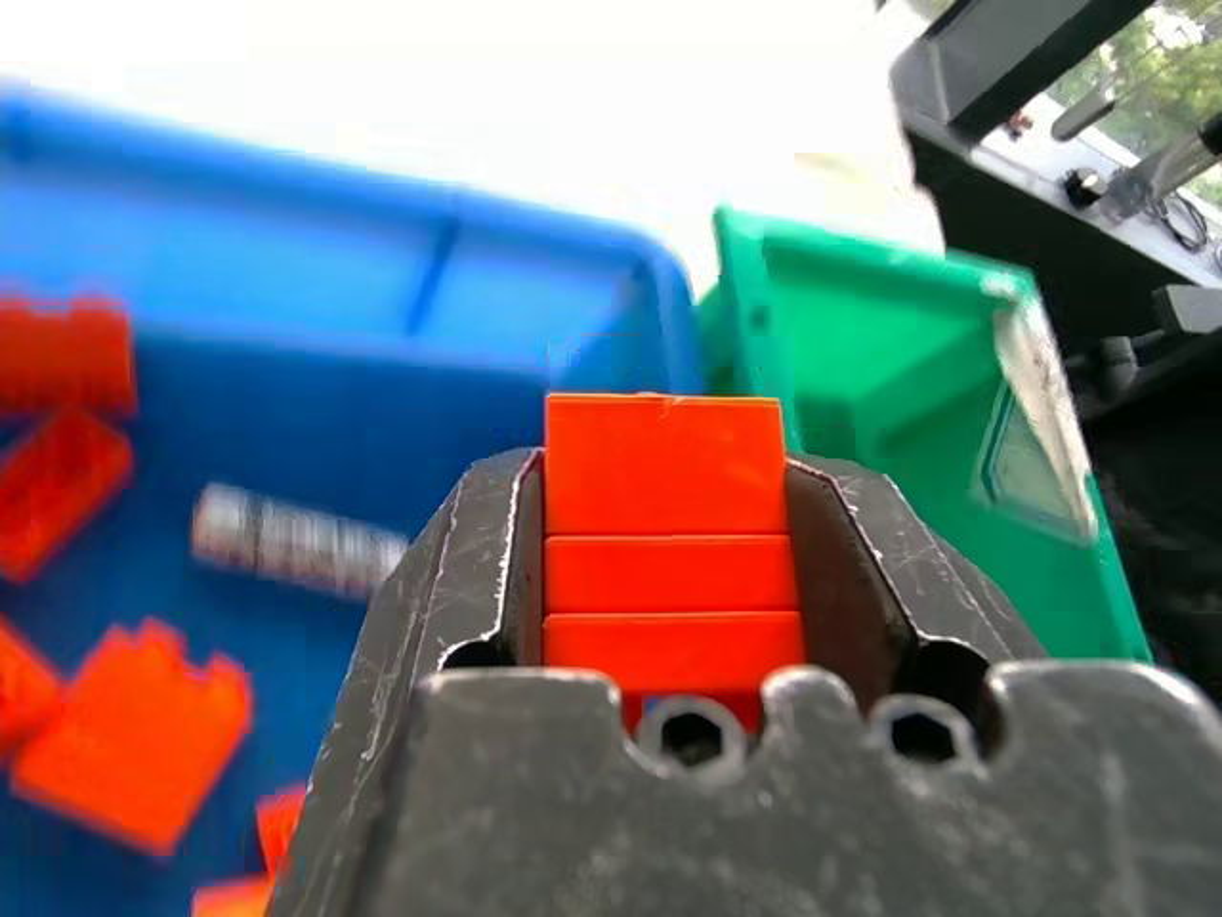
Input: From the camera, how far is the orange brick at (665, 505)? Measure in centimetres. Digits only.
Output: 9.1
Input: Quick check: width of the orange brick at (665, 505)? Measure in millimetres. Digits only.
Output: 17
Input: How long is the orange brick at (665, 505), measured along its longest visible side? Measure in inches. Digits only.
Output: 1.2
